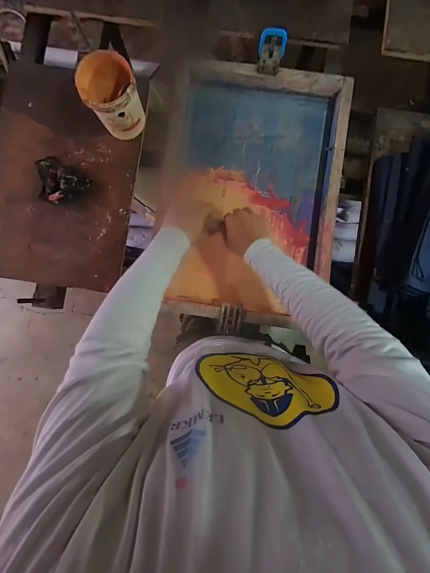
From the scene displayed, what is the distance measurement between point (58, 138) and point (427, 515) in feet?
3.174

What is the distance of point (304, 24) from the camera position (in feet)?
2.125

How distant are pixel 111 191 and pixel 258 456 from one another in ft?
2.194

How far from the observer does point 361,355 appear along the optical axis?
31.4cm

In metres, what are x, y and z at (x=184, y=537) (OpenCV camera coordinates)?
(-0.020, 0.165, 0.151)

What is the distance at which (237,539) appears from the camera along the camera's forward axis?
0.487 feet

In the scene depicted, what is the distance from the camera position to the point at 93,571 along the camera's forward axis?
0.447ft

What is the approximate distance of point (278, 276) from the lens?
41.9 centimetres

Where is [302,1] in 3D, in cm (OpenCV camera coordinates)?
(24.7, -80.7, 65.0)

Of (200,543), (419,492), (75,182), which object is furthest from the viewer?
(75,182)

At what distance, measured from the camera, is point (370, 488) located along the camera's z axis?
175mm

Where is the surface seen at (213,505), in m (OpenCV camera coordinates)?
(-0.001, 0.158, 0.165)

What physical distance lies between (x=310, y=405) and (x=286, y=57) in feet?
5.494

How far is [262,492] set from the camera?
17.2cm

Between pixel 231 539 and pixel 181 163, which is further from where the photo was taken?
pixel 181 163

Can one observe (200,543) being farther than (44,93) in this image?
No

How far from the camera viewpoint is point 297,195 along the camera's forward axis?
61.6 centimetres

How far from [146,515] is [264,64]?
87.7 centimetres

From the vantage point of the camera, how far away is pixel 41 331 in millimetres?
1557

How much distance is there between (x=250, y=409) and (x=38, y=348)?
72.27 inches

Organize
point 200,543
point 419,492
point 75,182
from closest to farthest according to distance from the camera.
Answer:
point 200,543 → point 419,492 → point 75,182

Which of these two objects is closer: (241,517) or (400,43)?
(241,517)

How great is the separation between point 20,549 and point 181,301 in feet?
1.481
